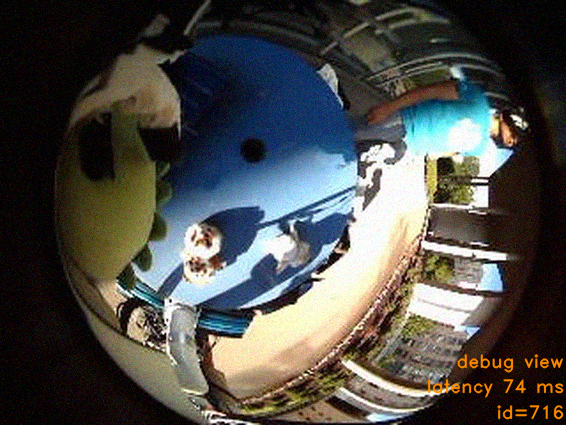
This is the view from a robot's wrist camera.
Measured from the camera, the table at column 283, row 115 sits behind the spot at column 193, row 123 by 16.9cm.
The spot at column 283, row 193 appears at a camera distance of 43.0cm.
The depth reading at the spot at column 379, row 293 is 308.9cm.
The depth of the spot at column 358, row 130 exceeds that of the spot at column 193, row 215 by 46.5cm.
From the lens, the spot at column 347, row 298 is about 205.5cm away.
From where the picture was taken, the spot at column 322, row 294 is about 166.1cm away.
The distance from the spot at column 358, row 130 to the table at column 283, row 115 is 58.2cm.
